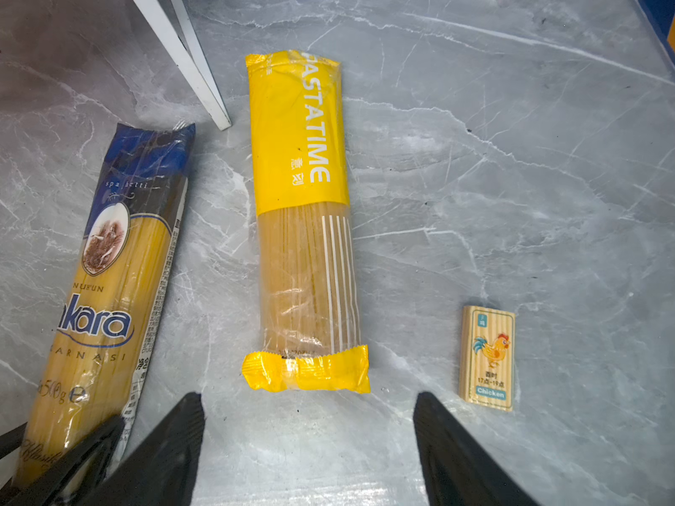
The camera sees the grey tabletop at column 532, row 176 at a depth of 9.6 inches.
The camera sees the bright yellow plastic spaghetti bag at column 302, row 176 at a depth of 8.5 inches.
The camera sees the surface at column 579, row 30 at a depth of 10.7 inches.
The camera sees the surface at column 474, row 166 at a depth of 9.8 inches.
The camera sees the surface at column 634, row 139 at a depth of 9.7 inches.
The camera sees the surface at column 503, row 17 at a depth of 10.9 inches.
